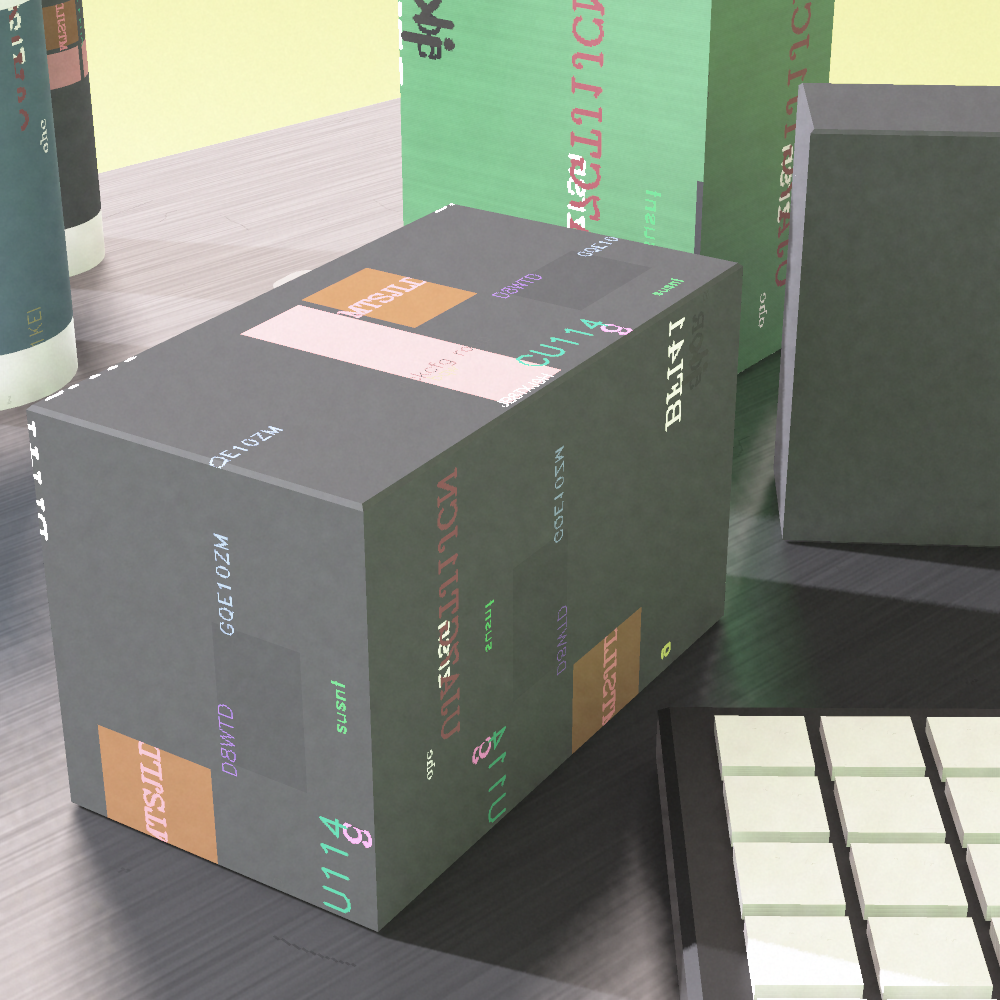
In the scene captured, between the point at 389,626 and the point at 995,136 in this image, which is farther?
the point at 995,136

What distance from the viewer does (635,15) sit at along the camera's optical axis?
1.640ft

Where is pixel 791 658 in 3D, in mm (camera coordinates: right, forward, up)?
(60, 417, -32)

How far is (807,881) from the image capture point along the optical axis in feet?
1.060

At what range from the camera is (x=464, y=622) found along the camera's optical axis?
33.7cm

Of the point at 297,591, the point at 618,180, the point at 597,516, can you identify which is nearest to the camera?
the point at 297,591

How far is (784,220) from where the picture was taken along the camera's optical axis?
21.41 inches

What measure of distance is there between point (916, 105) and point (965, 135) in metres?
0.021

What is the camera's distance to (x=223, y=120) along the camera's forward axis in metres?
3.131

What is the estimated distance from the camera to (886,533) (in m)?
0.459

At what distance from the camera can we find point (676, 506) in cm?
39.7

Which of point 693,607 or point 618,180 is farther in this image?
point 618,180

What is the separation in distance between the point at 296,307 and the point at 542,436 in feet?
0.195

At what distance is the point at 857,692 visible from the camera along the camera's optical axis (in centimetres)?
40.5

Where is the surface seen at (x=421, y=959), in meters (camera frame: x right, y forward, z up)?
(-0.013, 0.332, -0.075)

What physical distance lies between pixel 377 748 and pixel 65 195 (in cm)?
32.9

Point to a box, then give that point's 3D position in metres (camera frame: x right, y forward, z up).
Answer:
(386, 545), at (-0.017, 0.310, -0.007)

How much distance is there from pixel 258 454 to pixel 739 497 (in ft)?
0.621
